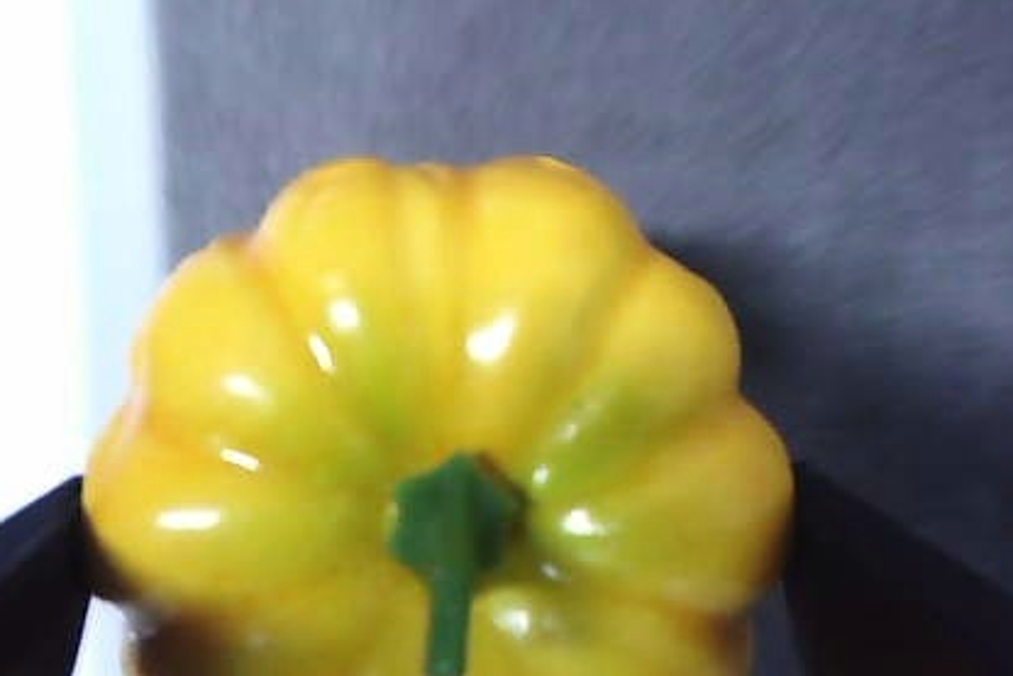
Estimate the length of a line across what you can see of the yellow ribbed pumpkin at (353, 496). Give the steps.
True size: about 6.7 cm
Edges: (86, 496), (789, 496)
Size in pixels = 789 - 86 = 703 px
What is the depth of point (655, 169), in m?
0.193
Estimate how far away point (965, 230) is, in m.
0.189
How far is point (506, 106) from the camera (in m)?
0.195
